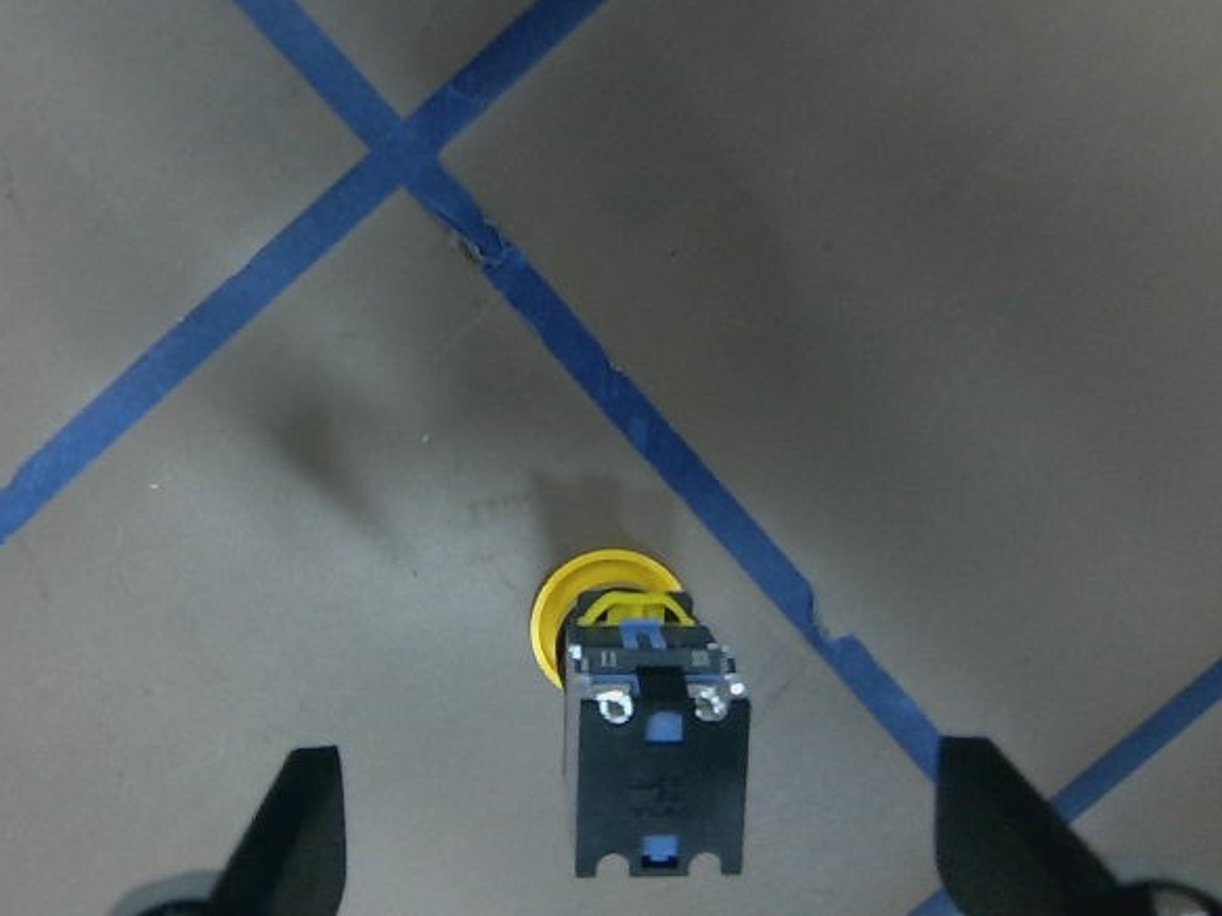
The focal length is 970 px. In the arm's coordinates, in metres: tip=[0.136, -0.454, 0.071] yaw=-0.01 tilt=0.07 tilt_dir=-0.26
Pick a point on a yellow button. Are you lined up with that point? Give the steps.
Yellow button: at (650, 747)
Going straight down, the gripper lands at: (629, 754)
Offset right in the image ≈ 0.003 m
Offset up in the image ≈ 0.001 m
Image right, in the arm's axes = (cos(yaw), sin(yaw)) = (cos(-0.01), sin(-0.01)) = (1.000, -0.010)
Image up, in the arm's axes = (-sin(yaw), cos(yaw)) = (0.010, 1.000)
Move = offset right × image right + offset up × image up = 0.003 × (1.000, -0.010) + 0.001 × (0.010, 1.000) = (0.003, 0.001) m
Target = tip + move = (0.136, -0.454) + (0.003, 0.001) = (0.139, -0.453) m
Distance to move = √(0.003² + 0.001²) = 0.003 m
Lined up (within 0.02 m)? 0.003 < 0.02, so yes
